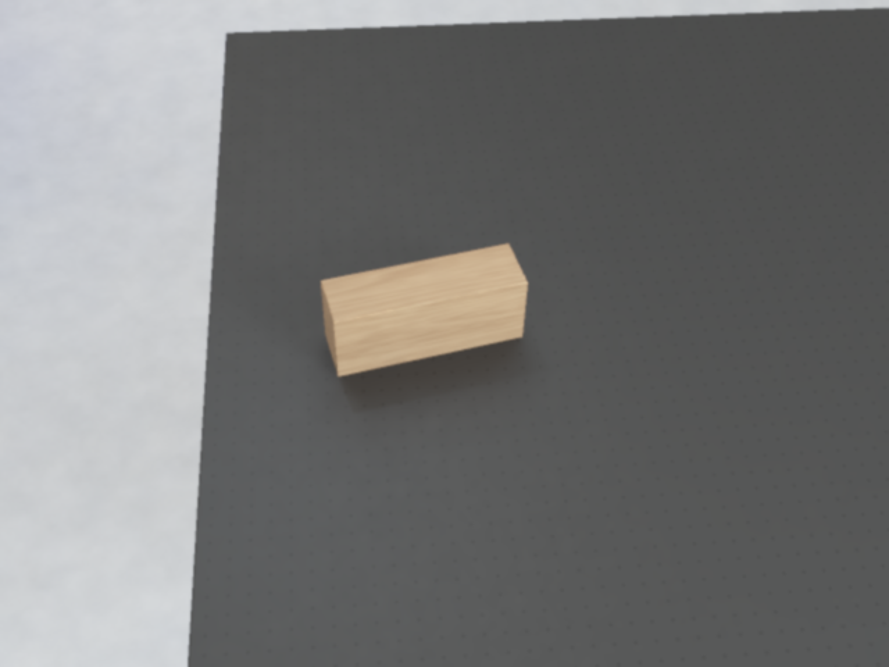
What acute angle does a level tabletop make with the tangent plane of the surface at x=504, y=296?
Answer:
90 deg
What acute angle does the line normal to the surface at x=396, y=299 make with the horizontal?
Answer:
90 deg
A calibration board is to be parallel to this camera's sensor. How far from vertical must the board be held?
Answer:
48 deg
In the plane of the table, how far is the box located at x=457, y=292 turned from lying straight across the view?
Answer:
17 deg
